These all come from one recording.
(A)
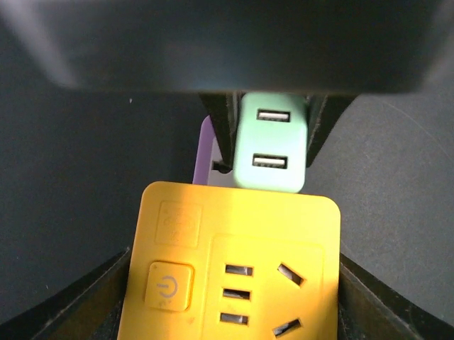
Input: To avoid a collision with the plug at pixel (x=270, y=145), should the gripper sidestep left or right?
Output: left
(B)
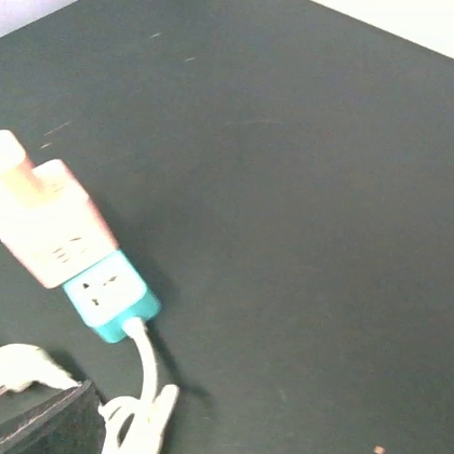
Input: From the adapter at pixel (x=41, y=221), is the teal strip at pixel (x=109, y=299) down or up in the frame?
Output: down
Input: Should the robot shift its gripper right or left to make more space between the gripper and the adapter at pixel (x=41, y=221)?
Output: right
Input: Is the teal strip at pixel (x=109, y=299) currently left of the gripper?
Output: Yes.
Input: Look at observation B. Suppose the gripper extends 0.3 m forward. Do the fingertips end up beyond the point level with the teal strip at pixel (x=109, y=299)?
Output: Yes.
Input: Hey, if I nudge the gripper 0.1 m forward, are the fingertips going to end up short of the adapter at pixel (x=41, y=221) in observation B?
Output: Yes.
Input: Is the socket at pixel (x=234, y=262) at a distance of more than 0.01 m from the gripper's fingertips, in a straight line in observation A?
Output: Yes.
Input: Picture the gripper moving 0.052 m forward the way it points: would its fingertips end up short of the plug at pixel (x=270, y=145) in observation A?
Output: No.
